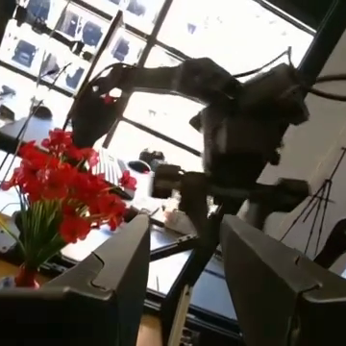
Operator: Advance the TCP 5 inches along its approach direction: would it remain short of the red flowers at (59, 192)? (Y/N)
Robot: Y
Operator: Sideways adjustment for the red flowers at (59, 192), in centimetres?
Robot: left 14.1 centimetres
